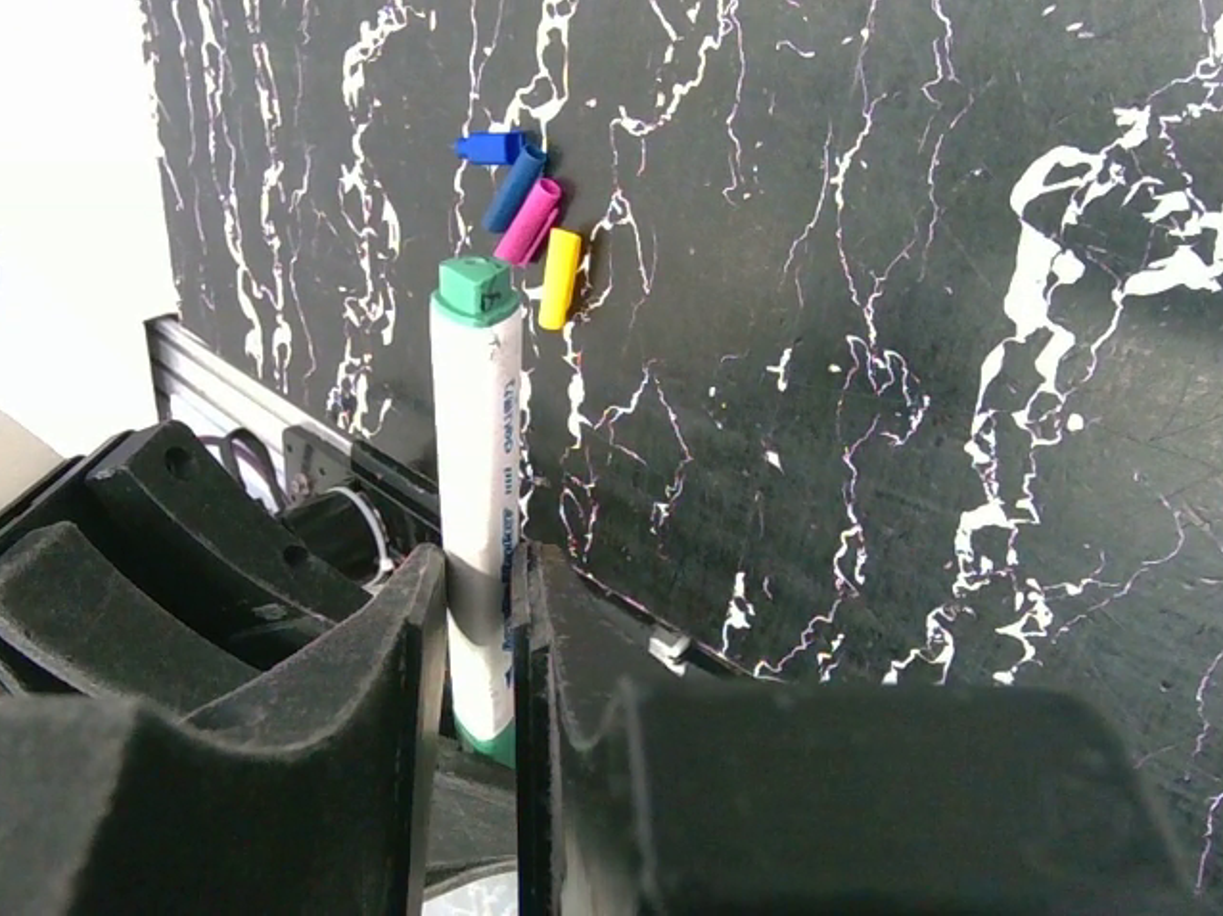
Find the true width of the green cap at 478,301. A rough figure will do.
11 millimetres
What's the straight distance from the pink cap at 535,217 over to the green cap at 478,301? A rough figure will do.
241 millimetres
Which one is more distant from the lens: the green cap at 478,301 or the pink cap at 535,217?
the pink cap
